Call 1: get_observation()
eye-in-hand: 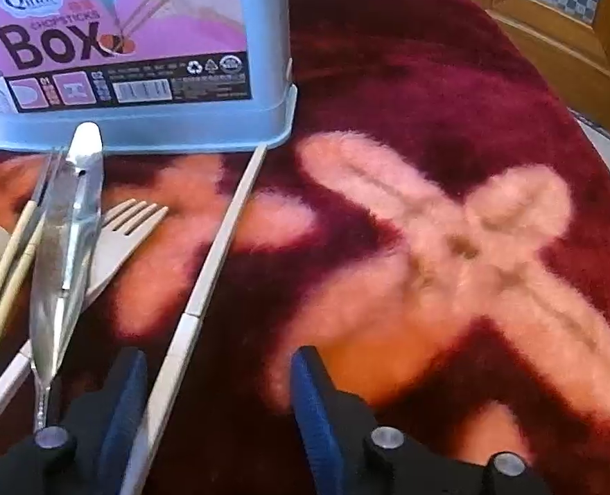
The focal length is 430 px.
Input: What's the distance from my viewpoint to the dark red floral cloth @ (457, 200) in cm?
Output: 17.8
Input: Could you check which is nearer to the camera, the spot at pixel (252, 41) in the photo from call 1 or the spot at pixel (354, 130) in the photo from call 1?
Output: spot at pixel (252, 41) in the photo from call 1
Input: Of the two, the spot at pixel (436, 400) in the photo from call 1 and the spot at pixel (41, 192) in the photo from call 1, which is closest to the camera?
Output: spot at pixel (436, 400) in the photo from call 1
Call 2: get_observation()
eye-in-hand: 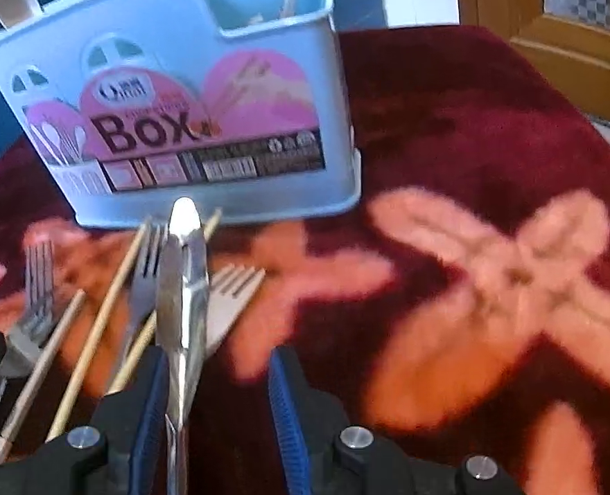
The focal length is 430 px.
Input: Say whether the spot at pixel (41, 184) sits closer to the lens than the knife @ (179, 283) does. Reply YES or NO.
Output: NO
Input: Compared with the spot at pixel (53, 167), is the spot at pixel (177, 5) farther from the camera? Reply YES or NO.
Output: NO
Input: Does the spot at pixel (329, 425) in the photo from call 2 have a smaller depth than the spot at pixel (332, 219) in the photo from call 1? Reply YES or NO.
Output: YES
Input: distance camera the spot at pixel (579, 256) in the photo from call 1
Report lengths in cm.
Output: 16.0
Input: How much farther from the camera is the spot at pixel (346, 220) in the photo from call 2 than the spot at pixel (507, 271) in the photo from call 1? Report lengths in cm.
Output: 6.8
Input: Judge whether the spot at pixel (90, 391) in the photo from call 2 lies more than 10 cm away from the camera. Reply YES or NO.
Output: YES
